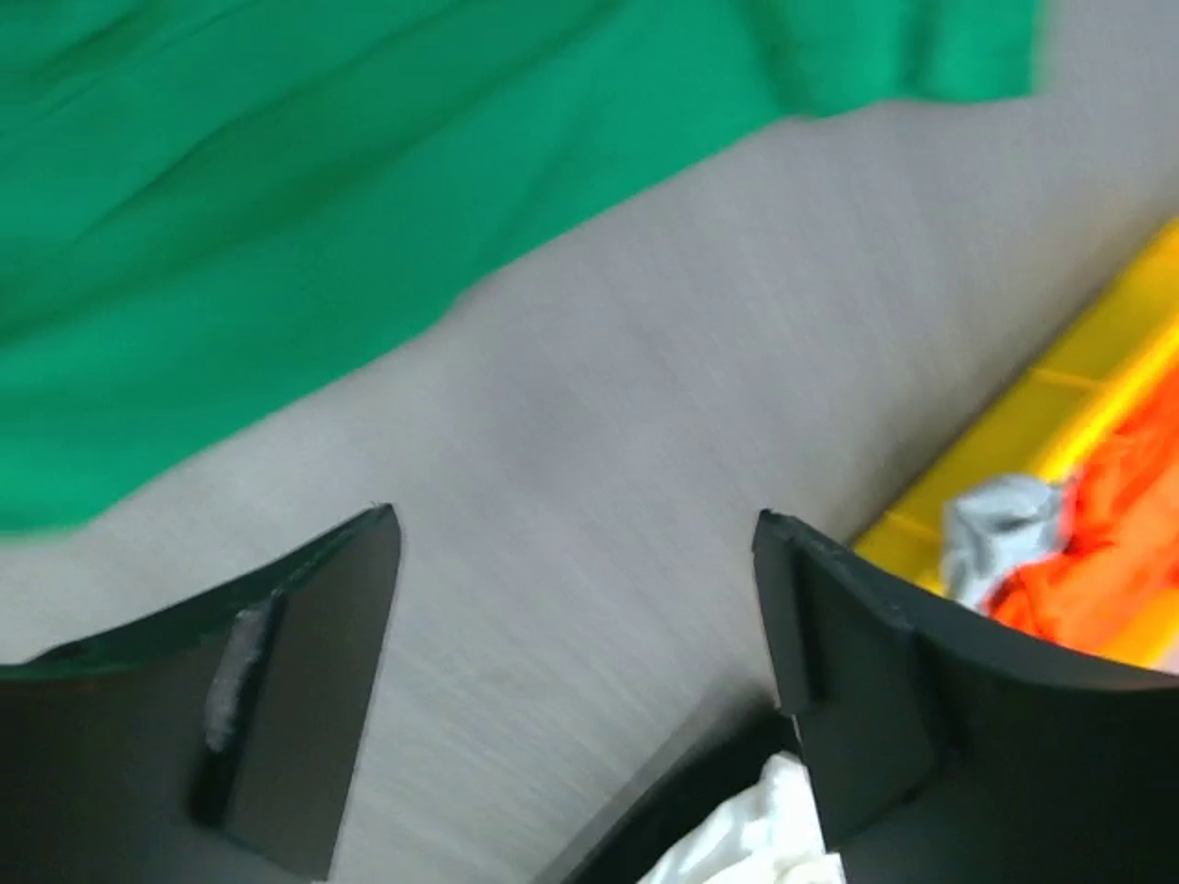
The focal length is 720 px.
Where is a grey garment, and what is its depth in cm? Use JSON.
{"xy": [1004, 525], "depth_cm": 32.5}
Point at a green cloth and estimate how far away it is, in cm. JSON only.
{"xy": [255, 188], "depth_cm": 19.4}
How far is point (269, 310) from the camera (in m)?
0.208
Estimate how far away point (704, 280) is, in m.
0.288
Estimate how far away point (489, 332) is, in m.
0.250
